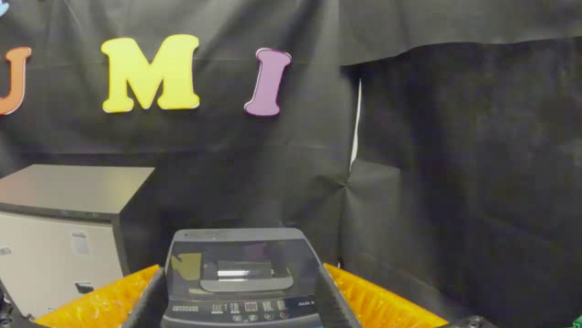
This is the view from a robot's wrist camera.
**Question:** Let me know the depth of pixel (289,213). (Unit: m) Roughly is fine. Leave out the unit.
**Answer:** 0.98

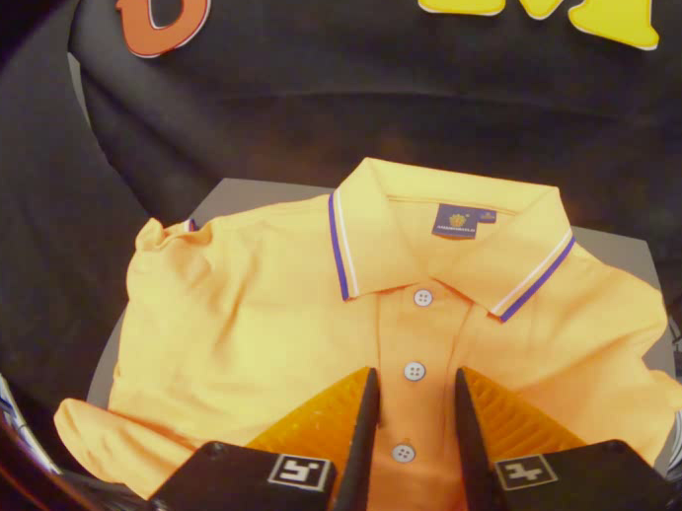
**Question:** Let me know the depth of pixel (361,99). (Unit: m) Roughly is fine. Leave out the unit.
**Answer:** 0.47

